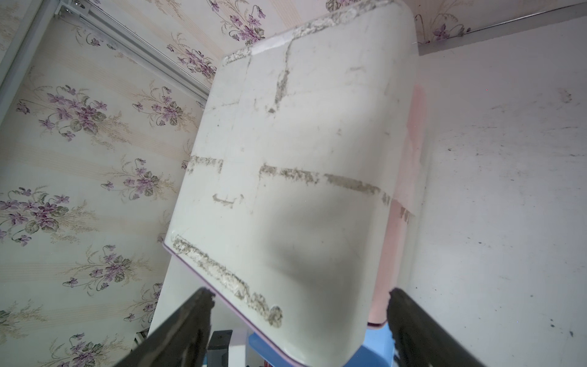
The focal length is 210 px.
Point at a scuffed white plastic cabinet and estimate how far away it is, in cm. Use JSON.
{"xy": [285, 142], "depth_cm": 13.3}
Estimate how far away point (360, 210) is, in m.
0.106
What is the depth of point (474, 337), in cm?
22.1
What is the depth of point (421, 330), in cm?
7.0
